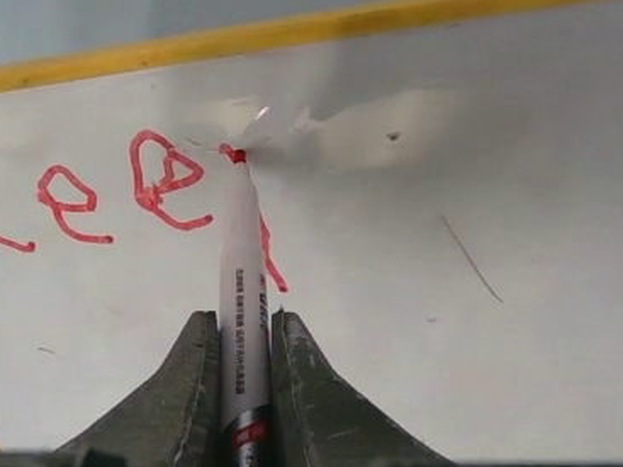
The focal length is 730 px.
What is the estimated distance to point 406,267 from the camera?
20.1 centimetres

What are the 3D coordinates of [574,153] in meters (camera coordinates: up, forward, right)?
(0.019, 0.179, 0.062)

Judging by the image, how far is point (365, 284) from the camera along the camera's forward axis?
0.676 feet

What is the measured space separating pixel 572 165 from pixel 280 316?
86 mm

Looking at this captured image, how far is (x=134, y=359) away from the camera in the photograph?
0.759 ft

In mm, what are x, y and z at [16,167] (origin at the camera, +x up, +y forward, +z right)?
(18, 192, -80)

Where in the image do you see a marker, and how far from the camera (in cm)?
[236, 235], 15.8 cm

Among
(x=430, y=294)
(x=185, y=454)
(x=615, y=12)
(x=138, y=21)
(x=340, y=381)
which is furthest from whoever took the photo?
(x=138, y=21)

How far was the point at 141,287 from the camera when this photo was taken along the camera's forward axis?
0.214 metres

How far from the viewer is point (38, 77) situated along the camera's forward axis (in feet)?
0.581

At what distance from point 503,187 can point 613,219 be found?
29mm

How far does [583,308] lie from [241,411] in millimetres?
127

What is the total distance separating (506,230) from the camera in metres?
0.192

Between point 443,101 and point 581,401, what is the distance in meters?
0.107

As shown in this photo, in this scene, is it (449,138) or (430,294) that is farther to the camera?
(430,294)

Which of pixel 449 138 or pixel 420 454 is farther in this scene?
pixel 449 138

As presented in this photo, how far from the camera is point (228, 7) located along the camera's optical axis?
1.206ft

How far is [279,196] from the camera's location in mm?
192
